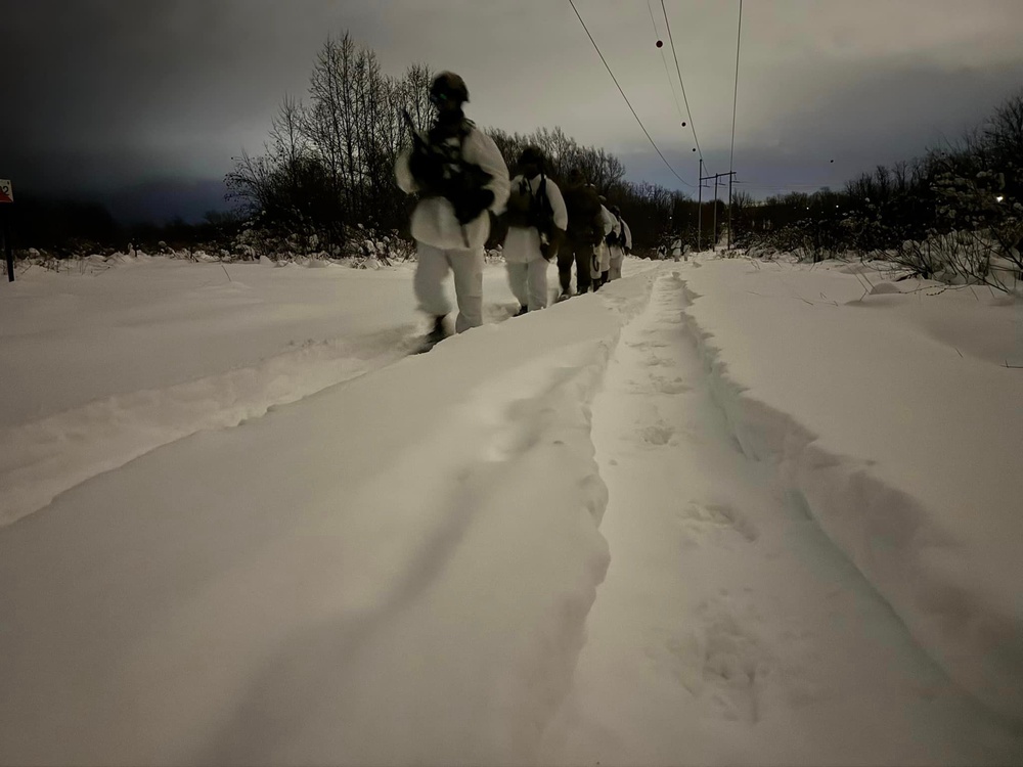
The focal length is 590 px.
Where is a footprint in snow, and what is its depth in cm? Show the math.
Position in the image: (716, 521)
Opposite edges: (678, 514), (759, 531)
Size in the image = sqrt((759 - 678)**2 + (531 - 514)**2) = 83 px
Real size ~ 25.1 cm
Depth = focal length * real size / size in the image = 590 * 25.1 / 83 = 178.4 cm
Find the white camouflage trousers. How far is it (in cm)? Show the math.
Position in the image: (462, 283)
Opposite edges: (425, 242), (476, 326)
Size in the image = sqrt((476 - 425)**2 + (326 - 242)**2) = 98 px
Real size ~ 64.1 cm
Depth = focal length * real size / size in the image = 590 * 64.1 / 98 = 385.9 cm
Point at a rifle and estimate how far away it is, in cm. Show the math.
Position in the image: (427, 148)
Opposite edges: (404, 109), (468, 246)
Size in the image = sqrt((468 - 404)**2 + (246 - 109)**2) = 151 px
Real size ~ 92.9 cm
Depth = focal length * real size / size in the image = 590 * 92.9 / 151 = 363.0 cm
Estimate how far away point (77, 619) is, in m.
1.331
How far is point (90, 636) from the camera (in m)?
1.303
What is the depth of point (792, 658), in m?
1.403
